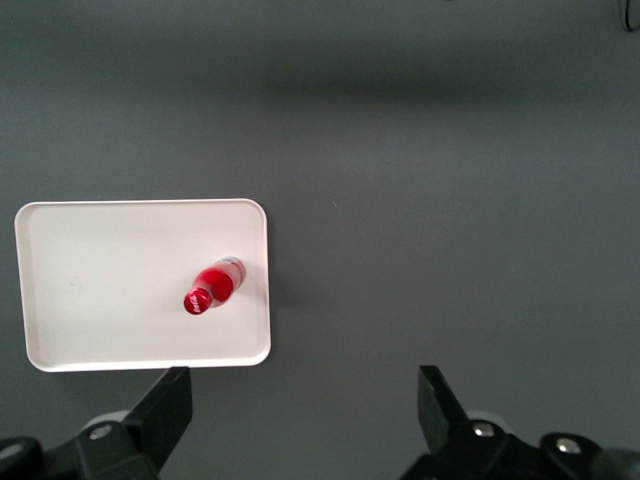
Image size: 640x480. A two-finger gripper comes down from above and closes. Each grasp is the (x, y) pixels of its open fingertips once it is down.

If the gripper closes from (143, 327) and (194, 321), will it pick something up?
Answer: No

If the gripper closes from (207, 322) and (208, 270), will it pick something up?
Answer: Yes

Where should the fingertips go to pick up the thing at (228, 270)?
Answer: [[208, 265], [214, 325]]

